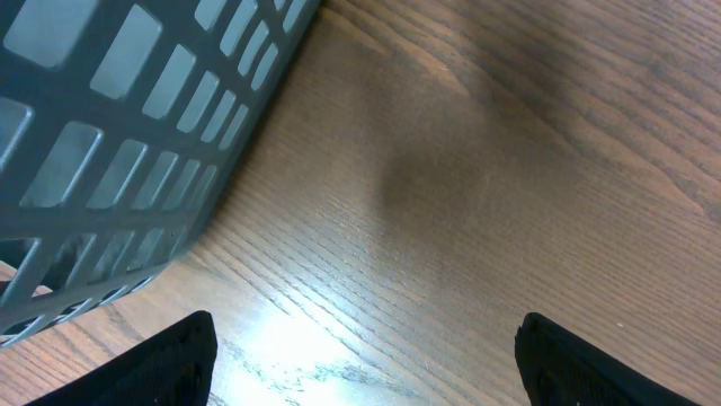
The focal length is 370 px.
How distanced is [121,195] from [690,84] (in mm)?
318

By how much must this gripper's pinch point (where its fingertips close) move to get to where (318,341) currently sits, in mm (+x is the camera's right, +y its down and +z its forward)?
(-28, 54, 139)

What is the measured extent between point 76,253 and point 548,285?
0.239 meters

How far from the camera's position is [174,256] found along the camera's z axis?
0.209 meters

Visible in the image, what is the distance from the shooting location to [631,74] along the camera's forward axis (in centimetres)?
23.2

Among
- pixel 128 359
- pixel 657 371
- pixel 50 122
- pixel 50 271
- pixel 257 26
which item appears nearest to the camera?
pixel 128 359

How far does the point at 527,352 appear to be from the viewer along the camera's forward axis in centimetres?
8.9

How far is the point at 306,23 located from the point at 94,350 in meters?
0.260

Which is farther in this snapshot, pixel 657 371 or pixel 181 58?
pixel 657 371

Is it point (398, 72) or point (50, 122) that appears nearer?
point (50, 122)

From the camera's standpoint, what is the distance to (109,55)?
4.07 inches

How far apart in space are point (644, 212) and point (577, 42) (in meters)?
0.117

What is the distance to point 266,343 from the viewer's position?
0.775 feet

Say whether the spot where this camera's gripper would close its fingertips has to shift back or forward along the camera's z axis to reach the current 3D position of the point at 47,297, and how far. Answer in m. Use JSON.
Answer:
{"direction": "forward", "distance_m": 0.024}

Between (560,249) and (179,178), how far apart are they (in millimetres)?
219

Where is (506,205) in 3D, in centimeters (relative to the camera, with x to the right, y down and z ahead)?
(9.0, 0.1, 23.2)

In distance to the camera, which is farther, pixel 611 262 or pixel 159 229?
pixel 611 262

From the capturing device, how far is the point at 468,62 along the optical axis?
24.0 cm

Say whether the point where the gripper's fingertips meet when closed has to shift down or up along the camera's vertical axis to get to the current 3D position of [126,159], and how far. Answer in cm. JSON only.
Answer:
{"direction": "up", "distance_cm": 4.9}

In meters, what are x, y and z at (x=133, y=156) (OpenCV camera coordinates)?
(-0.081, -0.017, 0.128)

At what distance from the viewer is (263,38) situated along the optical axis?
17.7cm

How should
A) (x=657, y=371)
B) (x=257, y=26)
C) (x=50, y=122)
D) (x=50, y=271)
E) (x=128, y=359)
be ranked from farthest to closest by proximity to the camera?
(x=657, y=371) > (x=257, y=26) > (x=50, y=271) > (x=50, y=122) > (x=128, y=359)

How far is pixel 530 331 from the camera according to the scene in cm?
8.8

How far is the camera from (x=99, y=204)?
0.122m

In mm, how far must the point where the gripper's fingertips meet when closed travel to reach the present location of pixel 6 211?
94

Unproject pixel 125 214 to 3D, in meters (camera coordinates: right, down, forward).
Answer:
(-0.091, 0.004, 0.139)
